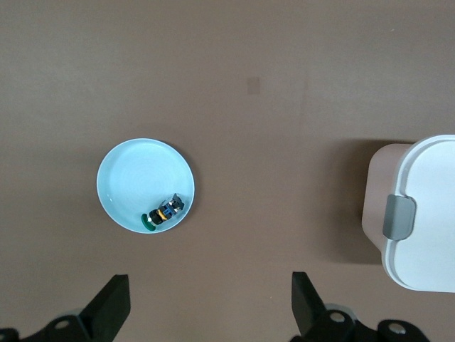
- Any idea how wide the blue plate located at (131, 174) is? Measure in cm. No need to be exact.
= 19
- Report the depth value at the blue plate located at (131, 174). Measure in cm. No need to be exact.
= 53
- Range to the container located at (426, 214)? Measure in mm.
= 388
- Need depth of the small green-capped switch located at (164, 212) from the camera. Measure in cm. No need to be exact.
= 51
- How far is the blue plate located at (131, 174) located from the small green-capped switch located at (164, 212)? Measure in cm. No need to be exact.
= 10
